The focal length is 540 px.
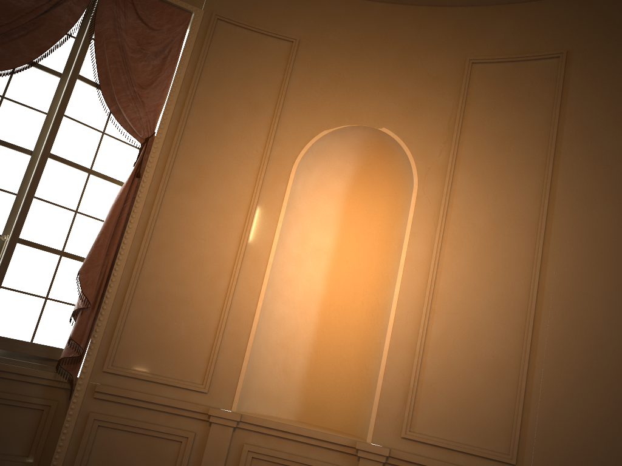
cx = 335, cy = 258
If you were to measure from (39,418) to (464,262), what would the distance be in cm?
304

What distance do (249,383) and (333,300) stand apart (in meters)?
0.92

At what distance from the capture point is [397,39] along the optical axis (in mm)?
4295

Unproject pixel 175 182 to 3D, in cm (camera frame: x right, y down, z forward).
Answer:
(-116, -55, 391)

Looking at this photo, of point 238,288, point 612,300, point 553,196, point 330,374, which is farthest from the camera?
point 330,374

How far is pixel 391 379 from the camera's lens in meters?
3.58

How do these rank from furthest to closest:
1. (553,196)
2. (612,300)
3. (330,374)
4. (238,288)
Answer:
(330,374)
(238,288)
(553,196)
(612,300)

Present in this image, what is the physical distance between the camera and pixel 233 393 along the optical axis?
12.0 ft

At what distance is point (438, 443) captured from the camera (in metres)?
3.35

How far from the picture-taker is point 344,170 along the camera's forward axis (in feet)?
14.5

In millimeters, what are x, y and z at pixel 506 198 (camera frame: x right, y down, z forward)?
(1163, -404, 3676)

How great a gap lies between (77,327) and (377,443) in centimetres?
209

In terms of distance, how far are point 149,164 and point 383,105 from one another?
71.1 inches

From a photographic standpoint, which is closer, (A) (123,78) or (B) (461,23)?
(A) (123,78)

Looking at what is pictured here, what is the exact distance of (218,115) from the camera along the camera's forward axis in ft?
13.4

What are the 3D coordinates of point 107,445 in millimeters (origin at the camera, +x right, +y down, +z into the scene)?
(-1481, 1218, 3490)

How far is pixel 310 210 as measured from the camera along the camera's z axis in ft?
14.1

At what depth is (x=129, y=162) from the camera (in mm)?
4052

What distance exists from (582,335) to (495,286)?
60 cm

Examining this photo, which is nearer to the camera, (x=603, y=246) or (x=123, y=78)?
(x=603, y=246)

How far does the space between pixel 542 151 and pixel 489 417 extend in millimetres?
1801

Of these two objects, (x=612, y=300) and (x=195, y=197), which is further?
(x=195, y=197)

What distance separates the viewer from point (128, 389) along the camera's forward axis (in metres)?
3.58
